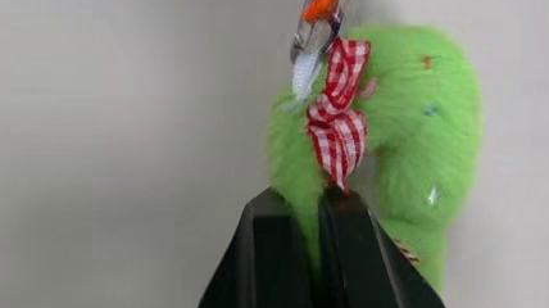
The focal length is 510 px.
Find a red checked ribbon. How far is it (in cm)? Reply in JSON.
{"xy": [337, 130], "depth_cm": 9.1}
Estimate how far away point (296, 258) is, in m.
0.070
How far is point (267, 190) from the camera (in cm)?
9.3
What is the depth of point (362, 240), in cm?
7.2
